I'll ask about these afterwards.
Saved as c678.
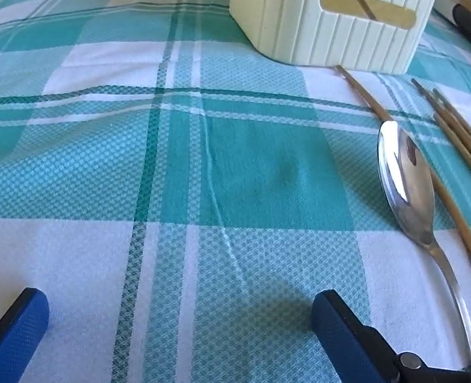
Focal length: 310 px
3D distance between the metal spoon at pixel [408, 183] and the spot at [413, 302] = 58 mm
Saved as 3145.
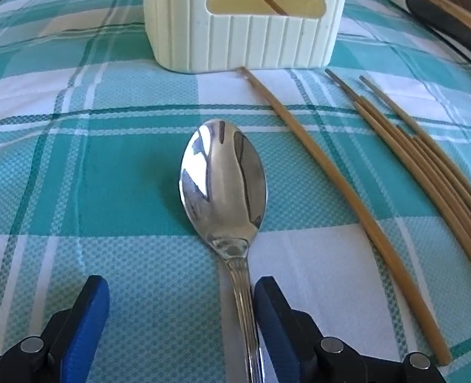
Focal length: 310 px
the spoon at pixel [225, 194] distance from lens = 140 mm
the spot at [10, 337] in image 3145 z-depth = 93 mm
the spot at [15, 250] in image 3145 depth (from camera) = 118 mm
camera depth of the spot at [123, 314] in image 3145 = 111 mm
